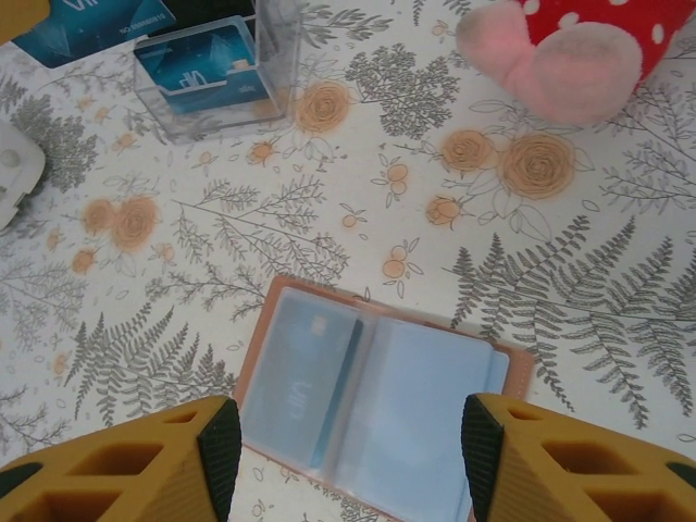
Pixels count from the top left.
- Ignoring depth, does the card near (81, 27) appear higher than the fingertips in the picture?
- Yes.
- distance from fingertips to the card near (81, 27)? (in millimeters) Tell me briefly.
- Approximately 247 mm.
